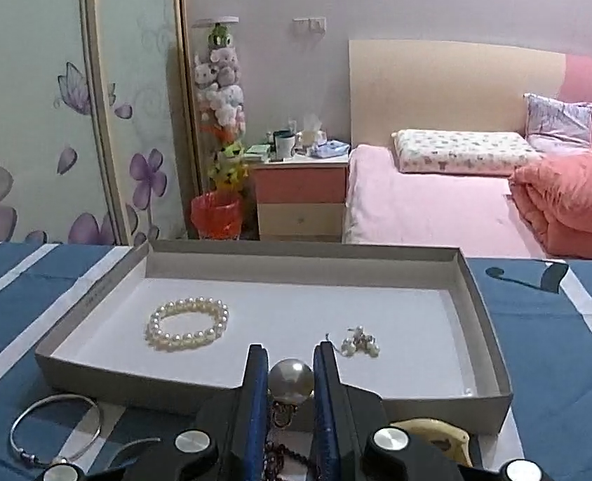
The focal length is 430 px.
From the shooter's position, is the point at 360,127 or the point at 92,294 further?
the point at 360,127

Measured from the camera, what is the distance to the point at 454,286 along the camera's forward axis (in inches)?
15.20

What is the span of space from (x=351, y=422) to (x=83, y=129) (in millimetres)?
1617

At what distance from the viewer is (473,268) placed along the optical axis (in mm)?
431

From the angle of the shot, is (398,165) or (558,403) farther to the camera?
(398,165)

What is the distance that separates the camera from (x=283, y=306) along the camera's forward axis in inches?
15.10

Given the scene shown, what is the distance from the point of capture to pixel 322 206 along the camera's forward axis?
81.22 inches

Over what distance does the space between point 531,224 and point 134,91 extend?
165.5cm

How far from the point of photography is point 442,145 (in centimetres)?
181.8

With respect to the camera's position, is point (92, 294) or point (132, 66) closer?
point (92, 294)

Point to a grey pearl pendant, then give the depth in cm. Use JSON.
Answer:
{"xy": [290, 380], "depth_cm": 11.3}

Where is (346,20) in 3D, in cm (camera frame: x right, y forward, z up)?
(26.4, 202.6, 113.5)

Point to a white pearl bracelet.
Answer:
[187,324]

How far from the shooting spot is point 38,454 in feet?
0.730

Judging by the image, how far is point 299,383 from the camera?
114 mm

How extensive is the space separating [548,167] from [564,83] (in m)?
1.117

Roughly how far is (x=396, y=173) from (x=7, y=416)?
1.703 m

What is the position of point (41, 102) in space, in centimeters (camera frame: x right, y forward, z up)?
(-82.1, 117.9, 45.0)

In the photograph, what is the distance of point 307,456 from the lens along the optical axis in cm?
23.2
